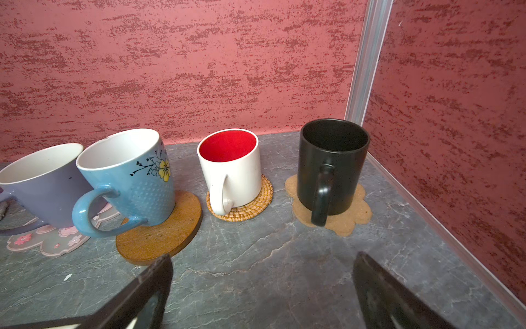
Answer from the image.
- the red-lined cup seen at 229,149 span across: 7.6 centimetres.
